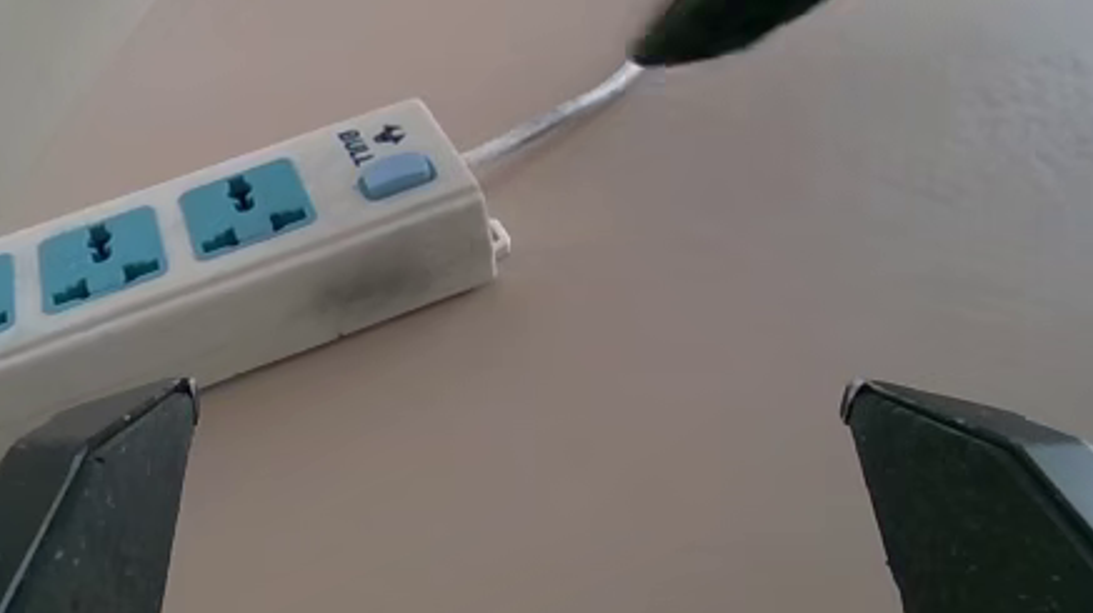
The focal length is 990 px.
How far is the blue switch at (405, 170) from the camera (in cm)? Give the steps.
Physical span ~ 2.2 cm
Edges: (359, 186), (432, 162)
Span in the image = sqrt((432 - 359)**2 + (186 - 162)**2) = 77 px
Distance = focal length * physical span / span in the image = 990 * 2.2 / 77 = 28.3 cm
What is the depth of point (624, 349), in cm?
27.1
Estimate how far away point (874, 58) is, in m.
0.345
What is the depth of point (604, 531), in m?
0.231
